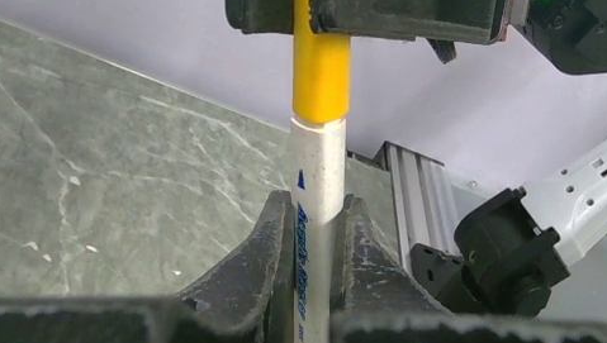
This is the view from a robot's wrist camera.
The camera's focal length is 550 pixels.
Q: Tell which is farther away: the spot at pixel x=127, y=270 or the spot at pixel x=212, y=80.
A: spot at pixel x=212, y=80
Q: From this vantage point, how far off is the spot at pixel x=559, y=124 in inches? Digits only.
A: 28.0
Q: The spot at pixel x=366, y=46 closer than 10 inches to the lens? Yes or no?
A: no
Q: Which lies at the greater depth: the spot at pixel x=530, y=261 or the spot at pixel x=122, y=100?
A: spot at pixel x=122, y=100
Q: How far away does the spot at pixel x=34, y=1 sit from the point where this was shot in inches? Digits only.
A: 26.0
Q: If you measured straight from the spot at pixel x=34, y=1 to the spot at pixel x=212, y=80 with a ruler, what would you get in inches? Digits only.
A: 8.8
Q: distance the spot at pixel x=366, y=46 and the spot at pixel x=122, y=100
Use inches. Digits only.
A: 11.4
